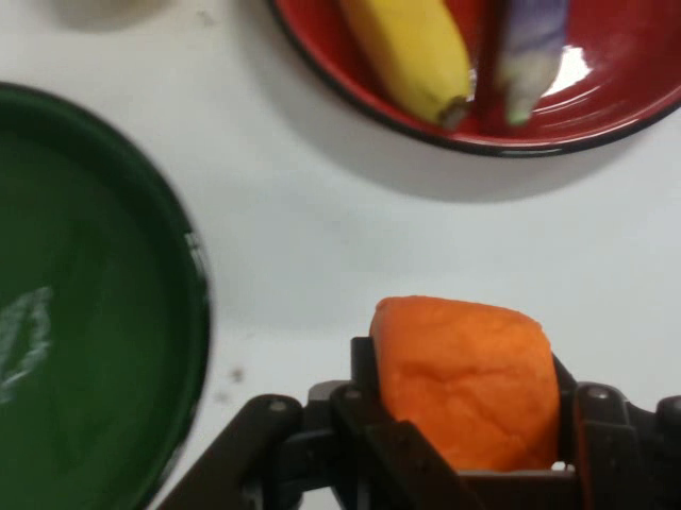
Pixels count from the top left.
(1) Find the soft orange chunk and give the pixel.
Solution: (x=466, y=385)
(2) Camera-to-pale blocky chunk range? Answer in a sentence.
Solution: The camera can't see the pale blocky chunk from here.
